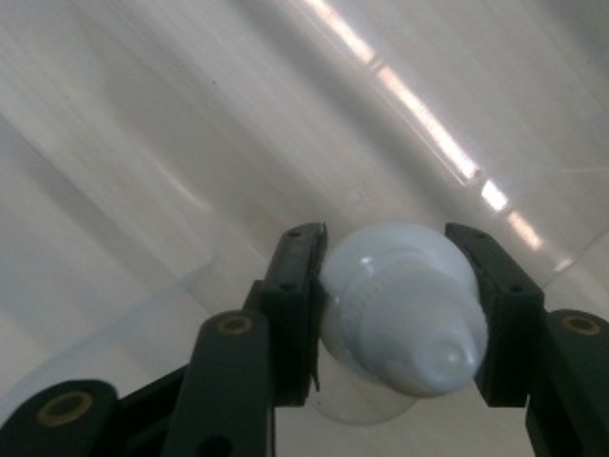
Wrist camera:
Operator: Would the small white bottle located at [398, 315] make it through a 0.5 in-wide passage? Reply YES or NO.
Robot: NO
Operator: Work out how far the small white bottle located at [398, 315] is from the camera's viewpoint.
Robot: 3 in
